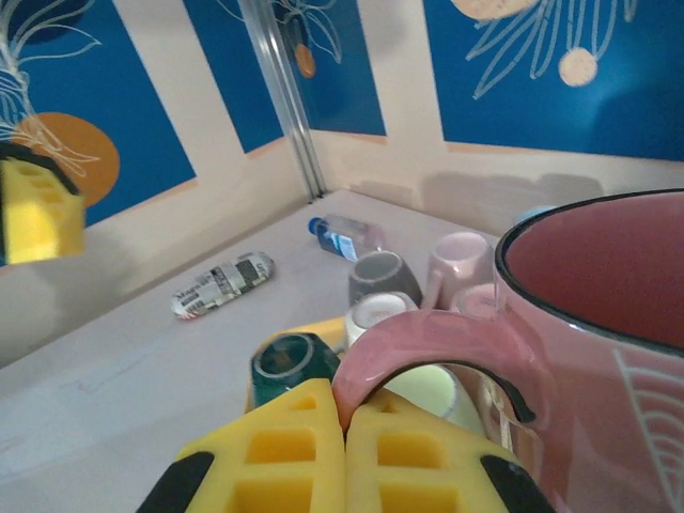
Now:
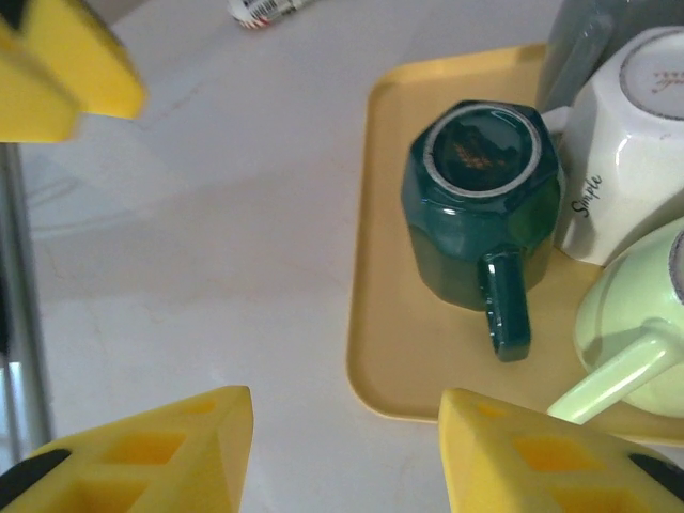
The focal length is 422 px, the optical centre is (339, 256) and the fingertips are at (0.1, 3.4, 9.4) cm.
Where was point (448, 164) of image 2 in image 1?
[266, 364]
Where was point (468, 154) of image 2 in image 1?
[277, 358]
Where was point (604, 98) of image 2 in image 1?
[347, 325]
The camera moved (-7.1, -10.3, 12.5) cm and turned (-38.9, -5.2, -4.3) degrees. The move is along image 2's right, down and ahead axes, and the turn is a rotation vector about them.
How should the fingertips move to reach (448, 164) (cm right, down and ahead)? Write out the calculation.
In image 1: (266, 364)
Lens distortion: small
Without the rotation = (266, 364) rotated by (38.9, 5.2, 4.3) degrees = (306, 59)
Parallax in x = 306 - 448 = -142 px
Pixels from centre = 306 - 339 = -33 px
Depth = (focal length * move right - pixels from centre * move ahead) / parallax = (422 * (-7.1) - (-33) * 12.5) / (-142) = (-2996.2 - (-412.5)) / (-142) = -2583.7 / (-142) = 18.2 cm
Right of the camera = (x - centre x) * depth / focal length = (448 - 339) * 18.2 / 422 = 4.7 cm
Down from the camera = (y - centre y) * depth / focal length = (164 - 256) * 18.2 / 422 = -4.0 cm
From the fingertips = (right, down, depth) - fingertips = (4.7, -4.0, 18.2) - (0.1, 3.4, 9.4) = (4.6, -7.4, 8.8) cm
Between the fingers? no
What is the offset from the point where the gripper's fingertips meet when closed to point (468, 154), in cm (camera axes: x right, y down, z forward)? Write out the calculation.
In image 1: (277, 358)
Lens distortion: small
Without the rotation = (277, 358) rotated by (38.9, 5.2, 4.3) degrees = (318, 53)
Parallax in x = 318 - 468 = -150 px
Pixels from centre = 318 - 339 = -21 px
Depth = (focal length * move right - pixels from centre * move ahead) / parallax = (422 * (-7.1) - (-21) * 12.5) / (-150) = (-2996.2 - (-262.5)) / (-150) = -2733.7 / (-150) = 18.2 cm
Right of the camera = (x - centre x) * depth / focal length = (468 - 339) * 18.2 / 422 = 5.6 cm
Down from the camera = (y - centre y) * depth / focal length = (154 - 256) * 18.2 / 422 = -4.4 cm
From the fingertips = (right, down, depth) - fingertips = (5.6, -4.4, 18.2) - (0.1, 3.4, 9.4) = (5.5, -7.8, 8.8) cm
Between the fingers? no
